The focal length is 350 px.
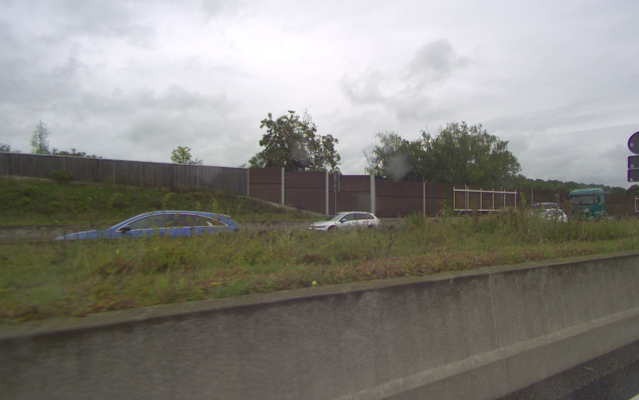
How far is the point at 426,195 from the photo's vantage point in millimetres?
33796

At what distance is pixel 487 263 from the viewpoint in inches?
132

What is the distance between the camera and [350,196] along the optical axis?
3068 cm

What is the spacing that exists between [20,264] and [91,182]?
25.6 m

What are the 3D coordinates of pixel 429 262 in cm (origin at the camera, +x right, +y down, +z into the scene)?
(98, 53, 313)

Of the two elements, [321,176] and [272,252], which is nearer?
[272,252]

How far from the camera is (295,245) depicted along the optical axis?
5.20 m

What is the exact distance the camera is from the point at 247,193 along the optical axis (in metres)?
32.0

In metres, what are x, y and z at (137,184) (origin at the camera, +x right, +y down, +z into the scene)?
(-13.74, -1.11, 27.19)

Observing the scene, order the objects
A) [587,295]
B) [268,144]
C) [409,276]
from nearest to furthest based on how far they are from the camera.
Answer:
[409,276]
[587,295]
[268,144]

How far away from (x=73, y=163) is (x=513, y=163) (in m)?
57.7

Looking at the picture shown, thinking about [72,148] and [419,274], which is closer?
[419,274]

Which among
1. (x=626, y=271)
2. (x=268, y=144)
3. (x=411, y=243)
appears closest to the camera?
(x=626, y=271)

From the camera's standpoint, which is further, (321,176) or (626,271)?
(321,176)

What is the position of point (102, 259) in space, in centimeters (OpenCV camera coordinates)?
(-231, 61, 385)

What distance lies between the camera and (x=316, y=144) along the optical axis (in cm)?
3880

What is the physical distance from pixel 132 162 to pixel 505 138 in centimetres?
5037

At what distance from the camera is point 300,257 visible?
4103mm

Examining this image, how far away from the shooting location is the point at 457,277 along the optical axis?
108 inches

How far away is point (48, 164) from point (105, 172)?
3366mm

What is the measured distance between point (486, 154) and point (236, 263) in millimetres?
63817

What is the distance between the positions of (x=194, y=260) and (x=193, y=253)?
0.08 m

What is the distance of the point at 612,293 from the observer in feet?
12.9
